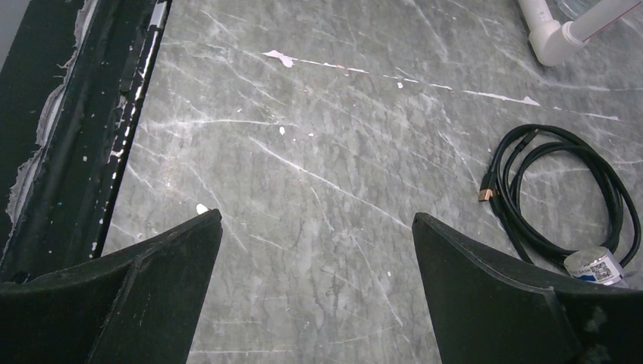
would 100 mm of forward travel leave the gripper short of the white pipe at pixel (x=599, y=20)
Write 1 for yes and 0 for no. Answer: 1
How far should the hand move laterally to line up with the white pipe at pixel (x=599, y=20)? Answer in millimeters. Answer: About 282 mm right.
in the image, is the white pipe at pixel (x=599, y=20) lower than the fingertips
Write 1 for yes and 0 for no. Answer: 0.
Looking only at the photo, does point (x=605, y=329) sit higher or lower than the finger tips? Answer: In the photo, point (x=605, y=329) appears lower than the finger tips.
